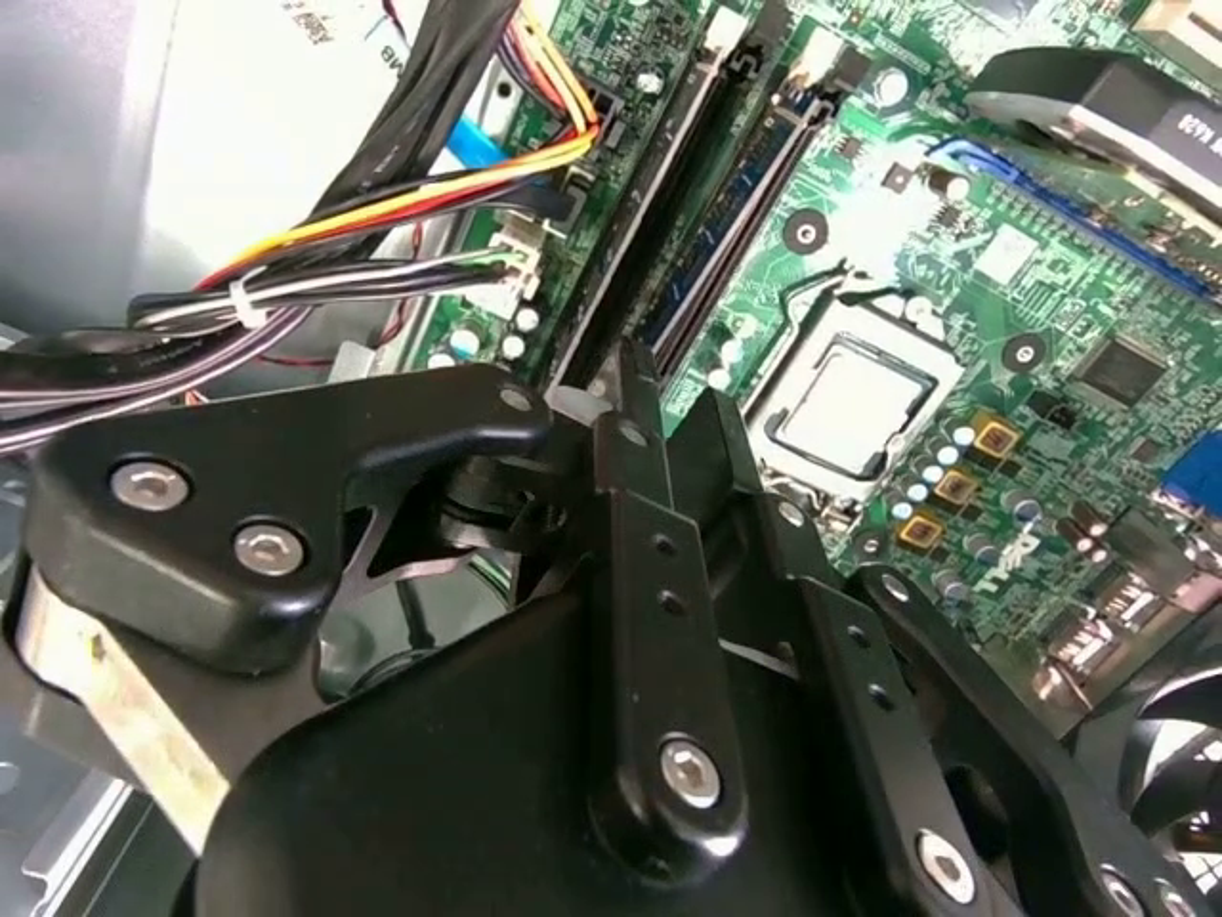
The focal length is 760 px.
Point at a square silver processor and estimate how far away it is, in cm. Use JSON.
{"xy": [854, 390], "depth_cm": 21.7}
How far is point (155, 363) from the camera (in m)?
0.154
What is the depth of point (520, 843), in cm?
6.0
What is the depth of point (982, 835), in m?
0.094
